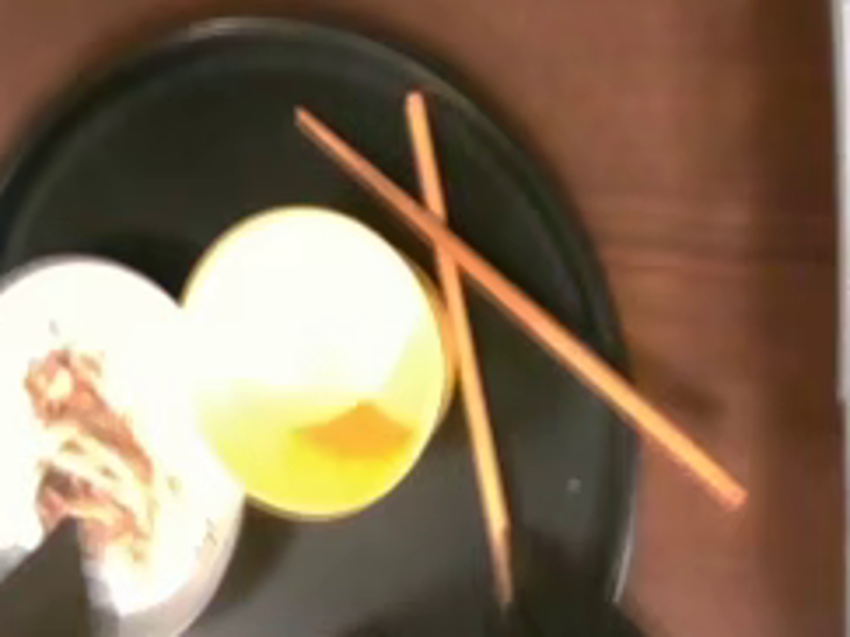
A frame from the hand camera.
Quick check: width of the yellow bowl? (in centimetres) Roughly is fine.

Around 11cm, I'd say.

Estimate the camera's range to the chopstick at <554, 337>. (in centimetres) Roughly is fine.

44cm or so.

